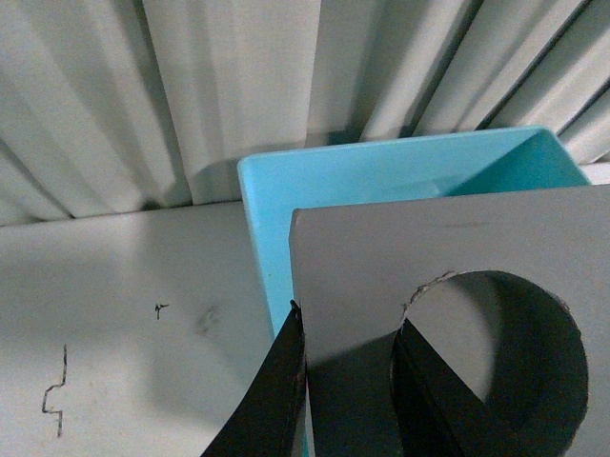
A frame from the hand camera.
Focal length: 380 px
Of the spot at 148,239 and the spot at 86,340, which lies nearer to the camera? The spot at 86,340
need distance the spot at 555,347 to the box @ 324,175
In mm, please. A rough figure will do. 283 millimeters
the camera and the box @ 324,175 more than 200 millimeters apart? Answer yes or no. Yes
